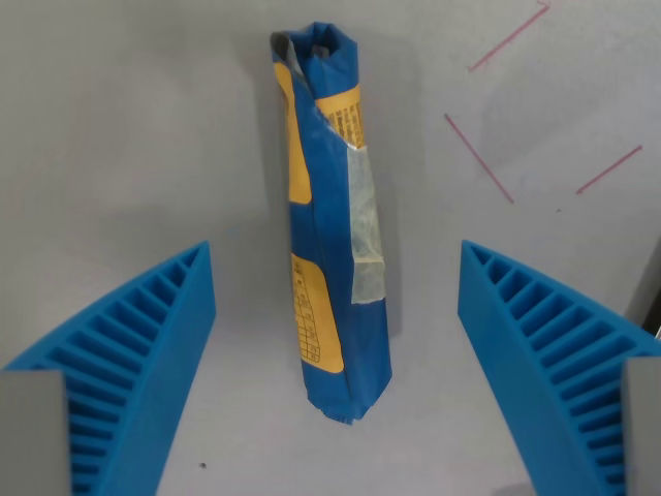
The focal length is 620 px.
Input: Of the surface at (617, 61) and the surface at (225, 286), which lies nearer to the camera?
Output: the surface at (617, 61)
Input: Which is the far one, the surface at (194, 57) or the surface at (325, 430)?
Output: the surface at (325, 430)
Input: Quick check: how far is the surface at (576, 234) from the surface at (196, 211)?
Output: 15.3 centimeters
